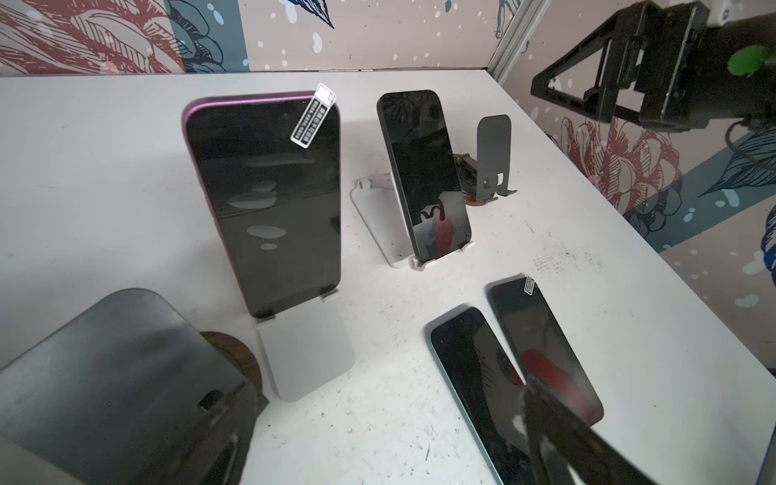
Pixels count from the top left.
Query: After rotating the image 180 degrees, would the purple-edged phone at (270, 182) be shown higher than the sticker at (321, 102)?
Result: yes
Query: Would shifting the black phone at (410, 115) a little to the left in the picture bring it closer to the purple-edged phone at (270, 182) there?
Result: yes
Query: Taking the top-left corner as the origin, which would have the maximum y pixel coordinate, the purple-edged phone at (270, 182) or the sticker at (321, 102)?
Result: the purple-edged phone
Query: If the purple-edged phone at (270, 182) were removed, would the number of items to the right of the gripper, from the camera's view, go down?
Result: no
